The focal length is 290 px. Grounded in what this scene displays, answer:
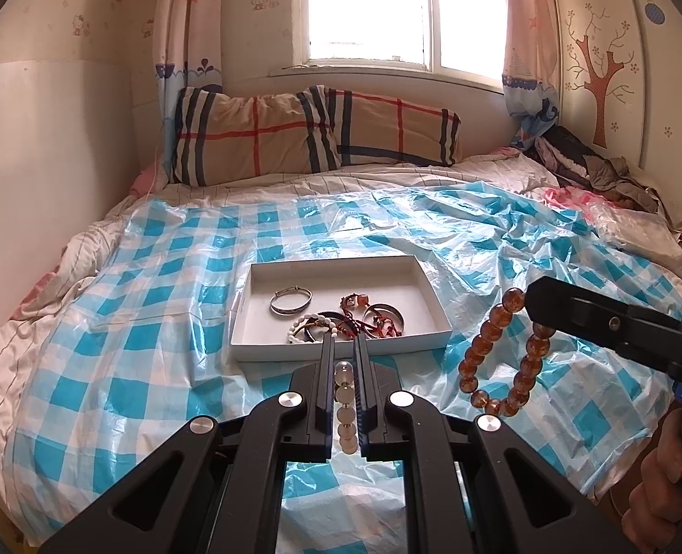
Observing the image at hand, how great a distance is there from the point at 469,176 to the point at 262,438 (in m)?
1.060

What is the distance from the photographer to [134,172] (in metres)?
0.985

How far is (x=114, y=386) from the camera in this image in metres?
0.263

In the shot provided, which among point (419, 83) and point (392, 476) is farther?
point (419, 83)

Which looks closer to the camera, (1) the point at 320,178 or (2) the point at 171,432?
(2) the point at 171,432

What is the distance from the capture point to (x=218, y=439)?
6.3 centimetres

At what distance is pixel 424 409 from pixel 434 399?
0.877 feet

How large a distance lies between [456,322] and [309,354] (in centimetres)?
21.8

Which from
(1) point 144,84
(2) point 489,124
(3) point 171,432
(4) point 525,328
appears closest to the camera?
(3) point 171,432

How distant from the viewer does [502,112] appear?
3.757ft

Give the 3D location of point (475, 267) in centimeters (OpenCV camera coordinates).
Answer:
(25.0, -1.7, 48.9)

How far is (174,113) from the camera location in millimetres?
810

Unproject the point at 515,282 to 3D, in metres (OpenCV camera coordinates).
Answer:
(0.313, 0.011, 0.444)

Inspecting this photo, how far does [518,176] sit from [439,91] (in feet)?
1.753

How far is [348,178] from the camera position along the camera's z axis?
0.937 meters

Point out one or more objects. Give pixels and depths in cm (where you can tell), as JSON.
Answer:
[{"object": "amber bead bracelet", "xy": [495, 355]}, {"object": "white bead bracelet", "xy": [309, 324]}, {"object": "pale bead bracelet", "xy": [344, 396]}, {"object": "white shallow tray", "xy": [434, 303], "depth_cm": 41.8}, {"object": "crinkled blue-and-white checked plastic sheet", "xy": [155, 341], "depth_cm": 34.7}, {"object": "silver bangle", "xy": [290, 300]}]

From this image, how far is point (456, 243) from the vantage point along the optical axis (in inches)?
22.63

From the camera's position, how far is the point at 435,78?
1043 mm
